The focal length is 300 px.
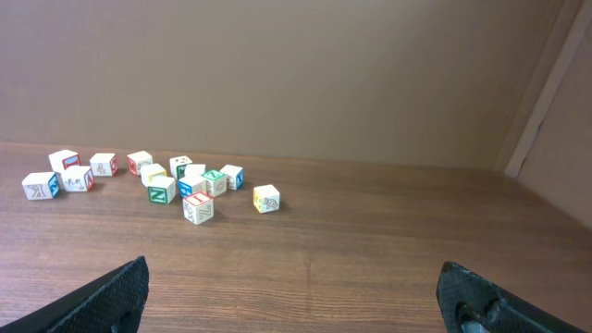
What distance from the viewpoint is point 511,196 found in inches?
22.25

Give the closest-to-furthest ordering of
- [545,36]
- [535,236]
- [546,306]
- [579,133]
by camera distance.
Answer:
[546,306]
[535,236]
[579,133]
[545,36]

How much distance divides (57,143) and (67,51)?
19.2cm

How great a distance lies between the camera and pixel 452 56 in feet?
1.888

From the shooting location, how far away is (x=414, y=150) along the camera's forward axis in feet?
2.156

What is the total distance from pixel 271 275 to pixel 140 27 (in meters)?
0.484

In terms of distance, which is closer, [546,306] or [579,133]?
[546,306]

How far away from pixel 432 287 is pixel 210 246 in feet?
0.871

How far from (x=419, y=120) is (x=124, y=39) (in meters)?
0.592

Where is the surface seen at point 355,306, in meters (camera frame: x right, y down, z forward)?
(0.064, 0.145, 0.308)

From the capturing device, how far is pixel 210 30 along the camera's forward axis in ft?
1.761

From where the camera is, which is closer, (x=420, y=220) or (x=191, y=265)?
(x=191, y=265)

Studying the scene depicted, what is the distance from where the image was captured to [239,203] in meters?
0.463

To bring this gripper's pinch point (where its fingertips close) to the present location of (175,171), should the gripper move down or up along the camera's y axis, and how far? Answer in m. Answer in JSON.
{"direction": "up", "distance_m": 0.025}

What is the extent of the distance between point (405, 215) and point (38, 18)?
70.6 centimetres

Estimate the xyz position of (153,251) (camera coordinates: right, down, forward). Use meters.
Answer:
(-0.165, 0.101, 0.352)

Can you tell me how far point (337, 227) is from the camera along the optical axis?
429mm

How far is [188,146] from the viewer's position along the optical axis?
63.0cm

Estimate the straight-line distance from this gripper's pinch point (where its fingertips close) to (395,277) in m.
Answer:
0.296

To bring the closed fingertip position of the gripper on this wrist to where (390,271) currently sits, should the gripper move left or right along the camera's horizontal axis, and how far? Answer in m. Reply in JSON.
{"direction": "right", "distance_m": 0.117}

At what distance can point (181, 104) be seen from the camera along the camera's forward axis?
1.941ft

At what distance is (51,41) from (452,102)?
771 mm

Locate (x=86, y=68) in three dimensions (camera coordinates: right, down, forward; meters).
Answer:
(-0.385, -0.180, 0.554)

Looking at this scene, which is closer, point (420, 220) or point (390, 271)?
point (390, 271)

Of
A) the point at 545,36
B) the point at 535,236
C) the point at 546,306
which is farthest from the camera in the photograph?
the point at 545,36

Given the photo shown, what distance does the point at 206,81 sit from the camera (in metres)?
0.574

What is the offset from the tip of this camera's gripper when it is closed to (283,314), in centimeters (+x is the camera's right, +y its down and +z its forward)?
(-0.9, 11.0, 19.8)
